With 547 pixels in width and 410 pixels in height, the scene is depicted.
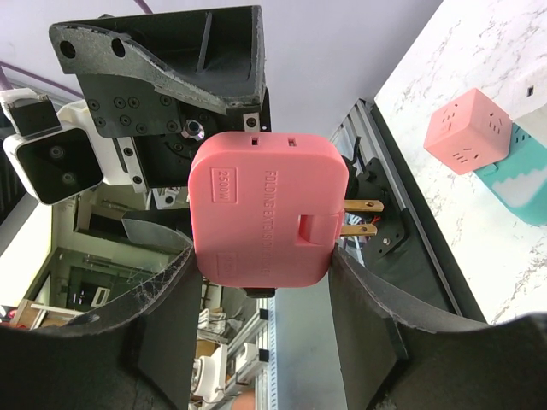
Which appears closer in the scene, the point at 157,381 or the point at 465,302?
the point at 157,381

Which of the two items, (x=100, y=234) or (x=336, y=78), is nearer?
(x=336, y=78)

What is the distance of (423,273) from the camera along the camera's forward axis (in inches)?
17.60

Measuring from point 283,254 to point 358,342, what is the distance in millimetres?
47

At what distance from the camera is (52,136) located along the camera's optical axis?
198 mm

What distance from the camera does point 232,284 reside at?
0.14 metres

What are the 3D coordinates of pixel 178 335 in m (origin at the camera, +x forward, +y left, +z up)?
(0.099, 0.028, -0.038)

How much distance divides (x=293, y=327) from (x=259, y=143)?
0.70 meters

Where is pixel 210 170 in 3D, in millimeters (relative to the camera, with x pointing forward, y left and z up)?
(110, 20, 12)

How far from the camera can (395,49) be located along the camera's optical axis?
70.9 centimetres

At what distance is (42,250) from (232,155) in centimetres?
528.8

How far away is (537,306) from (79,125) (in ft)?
1.35

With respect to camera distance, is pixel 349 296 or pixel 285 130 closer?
pixel 349 296

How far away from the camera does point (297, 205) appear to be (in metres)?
0.12

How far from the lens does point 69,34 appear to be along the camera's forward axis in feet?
0.50

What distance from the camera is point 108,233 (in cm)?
498.9

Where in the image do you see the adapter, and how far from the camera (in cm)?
(265, 205), 11.8 cm

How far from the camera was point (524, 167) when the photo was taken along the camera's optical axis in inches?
12.50
